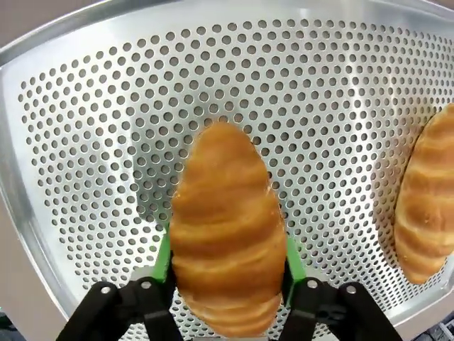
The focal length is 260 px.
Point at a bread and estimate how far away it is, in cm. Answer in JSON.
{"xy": [228, 231], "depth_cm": 11.3}
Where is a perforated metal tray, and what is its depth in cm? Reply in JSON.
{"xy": [333, 87], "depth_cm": 13.4}
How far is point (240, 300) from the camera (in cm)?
11.4
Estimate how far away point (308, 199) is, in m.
0.15
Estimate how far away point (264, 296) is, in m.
0.11
